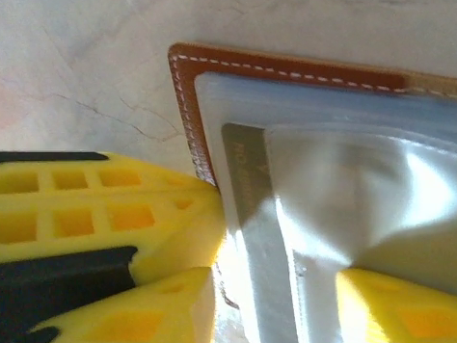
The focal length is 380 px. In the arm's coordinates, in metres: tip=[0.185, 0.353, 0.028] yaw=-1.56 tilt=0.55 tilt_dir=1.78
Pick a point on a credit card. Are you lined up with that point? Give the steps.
Credit card: at (250, 200)
Spot straight below the gripper: (297, 258)
Gap right in the image ≈ -0.015 m
Gap up in the image ≈ 0.012 m
Image right, in the arm's axes = (cos(yaw), sin(yaw)) = (cos(-1.56), sin(-1.56)) = (0.011, -1.000)
Image up, in the arm's axes = (-sin(yaw), cos(yaw)) = (1.000, 0.011)
Move = gap right × image right + gap up × image up = -0.015 × (0.011, -1.000) + 0.012 × (1.000, 0.011) = (0.012, 0.015) m
Target = tip + move = (0.185, 0.353) + (0.012, 0.015) = (0.197, 0.368) m
Distance to move = √(0.012² + 0.015²) = 0.019 m
Lined up (within 0.02 m)? 0.019 < 0.02, so yes
